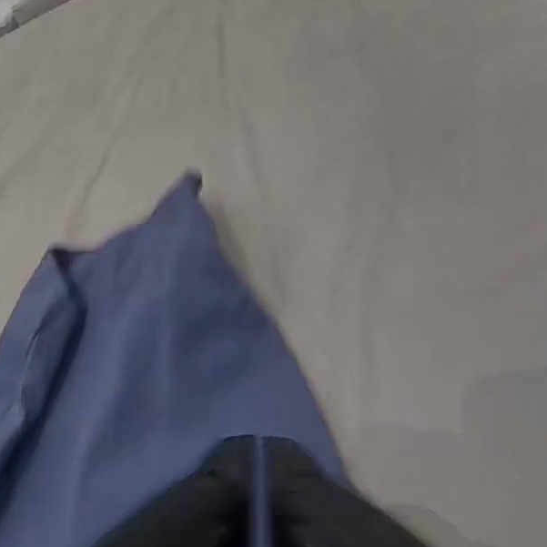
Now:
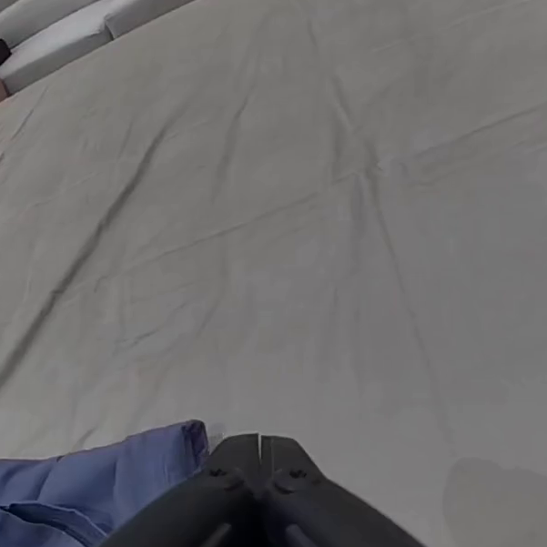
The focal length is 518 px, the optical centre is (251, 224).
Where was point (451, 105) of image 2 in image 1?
[458, 213]
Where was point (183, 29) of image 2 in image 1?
[61, 33]
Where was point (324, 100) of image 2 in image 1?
[223, 178]
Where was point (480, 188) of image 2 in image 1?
[523, 443]
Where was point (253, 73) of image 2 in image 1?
[125, 111]
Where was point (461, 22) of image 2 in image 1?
[458, 37]
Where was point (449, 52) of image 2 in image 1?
[443, 93]
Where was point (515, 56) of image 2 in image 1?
out of view
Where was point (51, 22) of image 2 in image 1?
out of view
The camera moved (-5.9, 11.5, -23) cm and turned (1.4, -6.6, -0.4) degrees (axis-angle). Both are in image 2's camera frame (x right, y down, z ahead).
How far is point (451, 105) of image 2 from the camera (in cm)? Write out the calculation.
Match in image 1: (458, 213)
Lens distortion: too large to triangulate
Estimated depth ≈ 46.2 cm
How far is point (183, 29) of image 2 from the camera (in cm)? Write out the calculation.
Match in image 1: (61, 33)
Lens distortion: too large to triangulate
Estimated depth ≈ 94.5 cm
